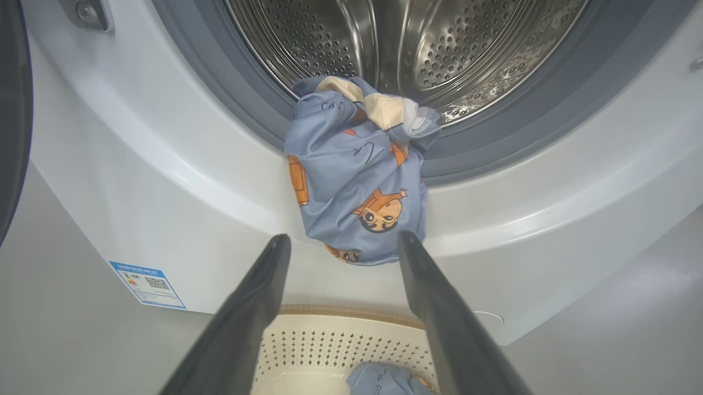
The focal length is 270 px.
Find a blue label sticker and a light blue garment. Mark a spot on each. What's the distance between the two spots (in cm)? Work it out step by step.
Blue label sticker: at (145, 280), depth ≈ 32.4 cm
Light blue garment: at (374, 379), depth ≈ 34.0 cm
Gap across the image ≈ 30.8 cm
Depth gap = 34.0 − 32.4 = 1.6 cm
Straight-line distance = √(gap across the image² + depth gap²) = √(30.8² + 1.6²) = 30.8 cm
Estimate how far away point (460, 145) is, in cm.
22.4
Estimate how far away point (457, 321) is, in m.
0.07
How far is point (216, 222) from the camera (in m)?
0.25
